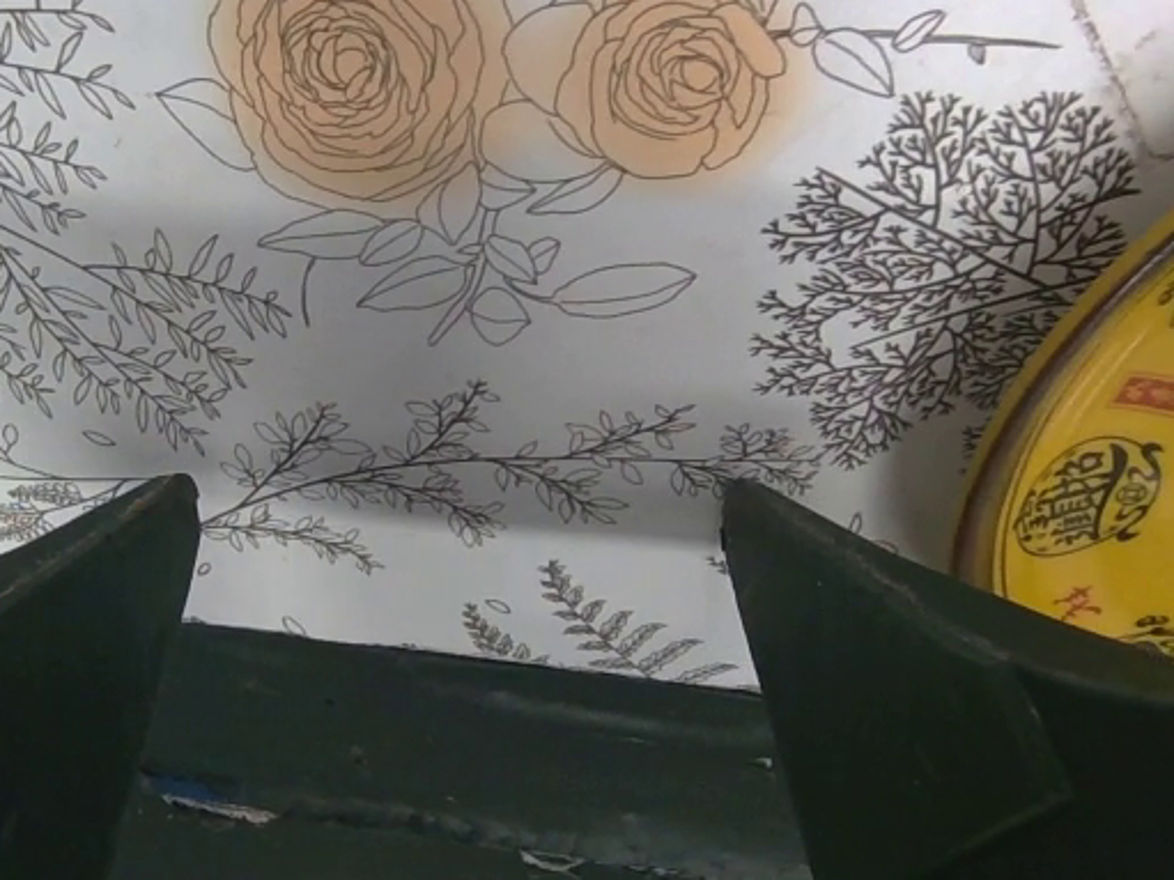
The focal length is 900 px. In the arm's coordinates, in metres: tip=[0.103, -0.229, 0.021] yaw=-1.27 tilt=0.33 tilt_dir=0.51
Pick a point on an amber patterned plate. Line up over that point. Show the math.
Amber patterned plate: at (1094, 488)
Where the gripper would land: (462, 476)
Gap right in the image ≈ 0.097 m
Gap up in the image ≈ 0.010 m
Image right, in the arm's axes = (cos(yaw), sin(yaw)) = (cos(-1.27), sin(-1.27)) = (0.296, -0.955)
Image up, in the arm's axes = (-sin(yaw), cos(yaw)) = (0.955, 0.296)
Move = gap right × image right + gap up × image up = 0.097 × (0.296, -0.955) + 0.010 × (0.955, 0.296) = (0.038, -0.090) m
Target = tip + move = (0.103, -0.229) + (0.038, -0.090) = (0.141, -0.319) m
Length of the move = √(0.038² + (-0.090)²) = 0.098 m
Lined up to begin with (within 0.02 m)? 0.098 ≥ 0.02, so no
